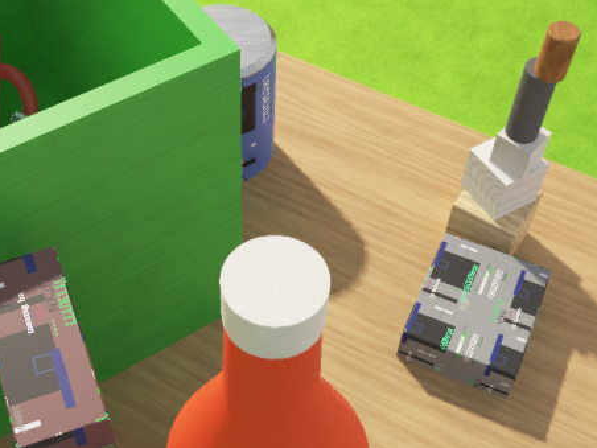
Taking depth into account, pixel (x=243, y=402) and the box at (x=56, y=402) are 10.7 cm apart.
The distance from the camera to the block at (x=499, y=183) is 57.0 cm.
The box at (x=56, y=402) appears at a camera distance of 34.9 cm.
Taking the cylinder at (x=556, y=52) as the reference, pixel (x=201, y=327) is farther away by 8.9 cm.
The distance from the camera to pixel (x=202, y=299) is 56.1 cm.
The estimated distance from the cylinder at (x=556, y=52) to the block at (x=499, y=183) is 10.1 cm.
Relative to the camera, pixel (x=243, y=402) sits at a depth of 27.6 cm.
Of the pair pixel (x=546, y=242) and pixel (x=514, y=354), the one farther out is pixel (x=546, y=242).
